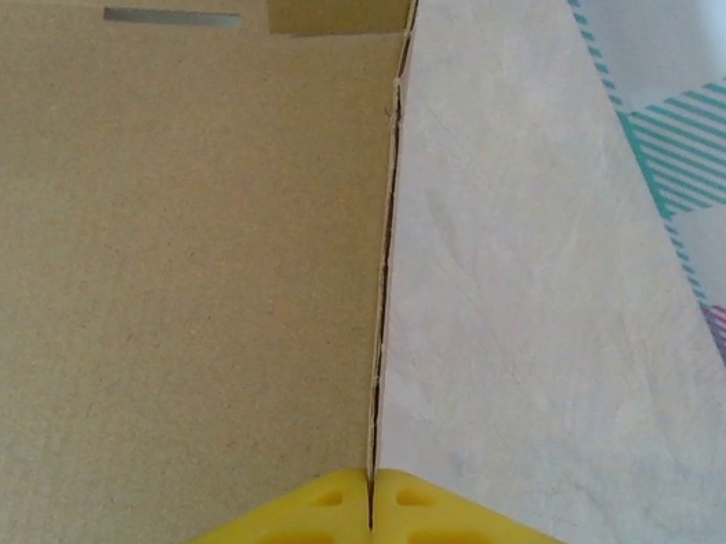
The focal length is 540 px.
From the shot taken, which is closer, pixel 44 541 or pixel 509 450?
pixel 44 541

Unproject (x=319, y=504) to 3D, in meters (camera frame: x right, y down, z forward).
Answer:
(-0.006, 0.034, 0.077)

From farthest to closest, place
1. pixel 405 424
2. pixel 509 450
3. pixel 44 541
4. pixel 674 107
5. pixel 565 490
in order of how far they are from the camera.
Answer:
pixel 674 107 → pixel 565 490 → pixel 509 450 → pixel 405 424 → pixel 44 541

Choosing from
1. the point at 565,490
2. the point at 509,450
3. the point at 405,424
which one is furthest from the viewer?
the point at 565,490

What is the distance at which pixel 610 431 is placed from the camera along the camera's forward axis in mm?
332

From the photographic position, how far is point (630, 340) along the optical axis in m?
0.354

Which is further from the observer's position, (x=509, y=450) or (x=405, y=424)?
(x=509, y=450)

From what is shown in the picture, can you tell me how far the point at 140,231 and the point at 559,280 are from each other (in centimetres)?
24.5

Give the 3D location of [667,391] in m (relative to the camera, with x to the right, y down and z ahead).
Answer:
(0.213, 0.084, 0.374)

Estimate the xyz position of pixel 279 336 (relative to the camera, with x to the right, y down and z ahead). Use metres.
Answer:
(-0.021, 0.017, 0.139)

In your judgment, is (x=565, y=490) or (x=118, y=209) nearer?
(x=118, y=209)

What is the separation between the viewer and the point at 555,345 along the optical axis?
12.23 inches

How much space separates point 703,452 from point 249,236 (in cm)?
40.3

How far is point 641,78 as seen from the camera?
37.7 centimetres

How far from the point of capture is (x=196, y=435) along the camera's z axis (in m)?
0.133

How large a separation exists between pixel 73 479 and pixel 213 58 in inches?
4.91

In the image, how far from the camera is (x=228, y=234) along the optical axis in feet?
0.490

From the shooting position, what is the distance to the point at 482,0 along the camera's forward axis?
0.306 meters

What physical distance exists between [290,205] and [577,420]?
0.801 feet

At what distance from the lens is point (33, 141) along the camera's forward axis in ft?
0.515

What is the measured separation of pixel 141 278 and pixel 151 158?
3.6 cm

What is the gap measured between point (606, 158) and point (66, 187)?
324mm

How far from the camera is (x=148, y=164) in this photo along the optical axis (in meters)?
0.157
